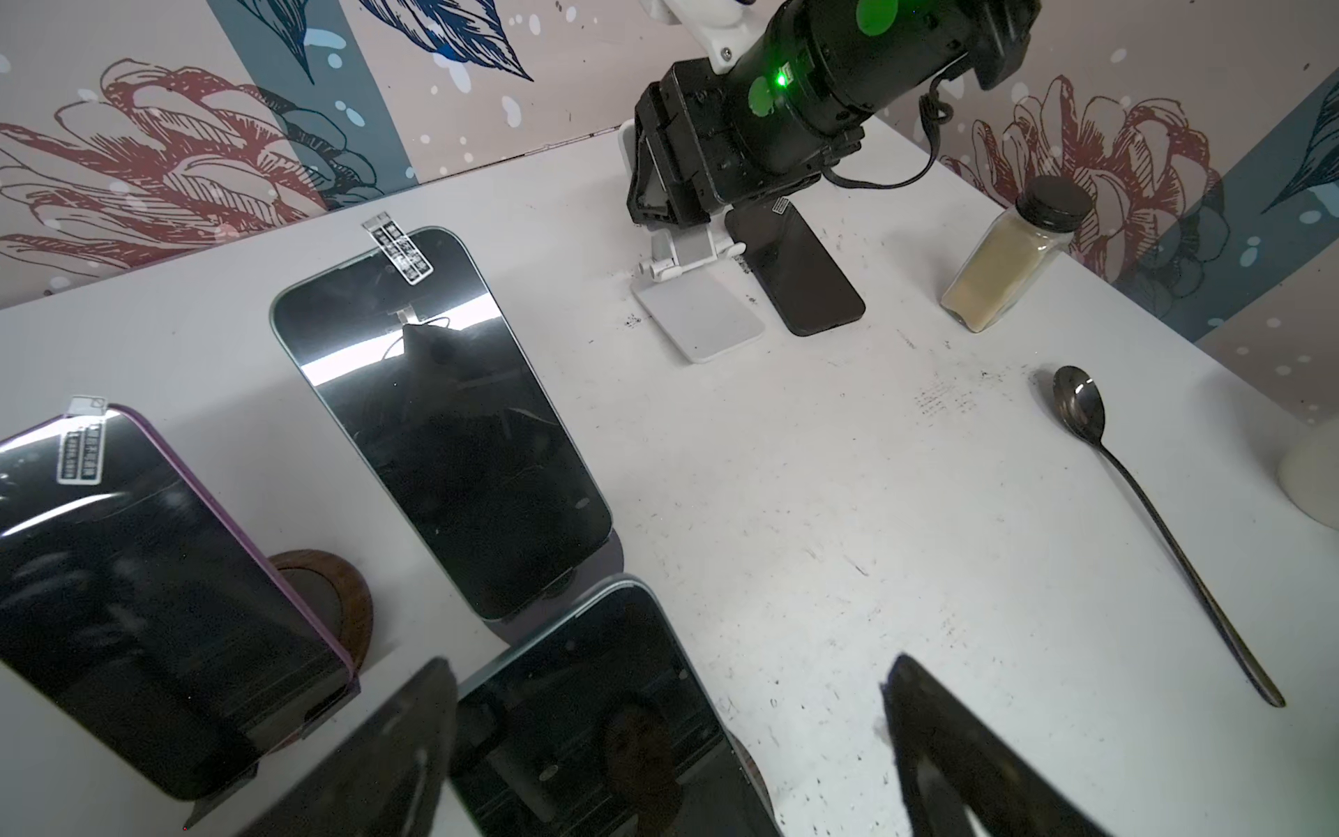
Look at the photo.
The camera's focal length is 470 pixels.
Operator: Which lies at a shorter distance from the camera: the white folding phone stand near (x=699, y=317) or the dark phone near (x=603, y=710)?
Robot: dark phone
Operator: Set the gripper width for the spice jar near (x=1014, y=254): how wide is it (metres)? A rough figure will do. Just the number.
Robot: 0.05
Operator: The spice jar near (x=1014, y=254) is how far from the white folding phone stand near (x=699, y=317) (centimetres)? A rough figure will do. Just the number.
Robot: 23
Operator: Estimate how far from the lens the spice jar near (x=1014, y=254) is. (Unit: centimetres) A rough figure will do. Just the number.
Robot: 34
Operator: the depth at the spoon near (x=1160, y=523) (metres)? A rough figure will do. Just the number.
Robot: 0.31
